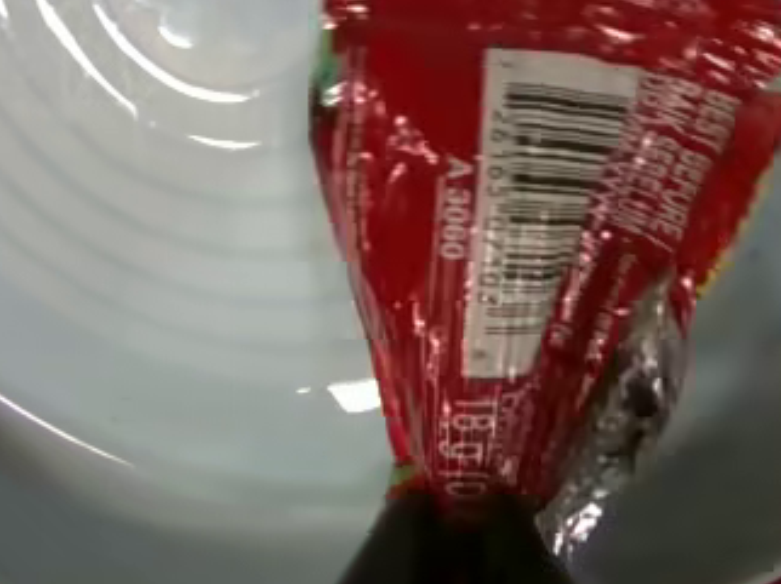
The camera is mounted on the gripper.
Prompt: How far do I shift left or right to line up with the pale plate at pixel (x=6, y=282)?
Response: From here, 0.065 m to the left.

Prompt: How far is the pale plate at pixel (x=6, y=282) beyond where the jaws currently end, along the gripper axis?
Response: Approximately 0.027 m.

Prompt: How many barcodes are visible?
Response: One

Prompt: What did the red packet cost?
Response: Can't tell from the photo

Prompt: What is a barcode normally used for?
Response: Scanning to identify a product

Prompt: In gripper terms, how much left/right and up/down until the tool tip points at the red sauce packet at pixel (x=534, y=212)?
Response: Move 0.009 m to the right and 0.038 m up.

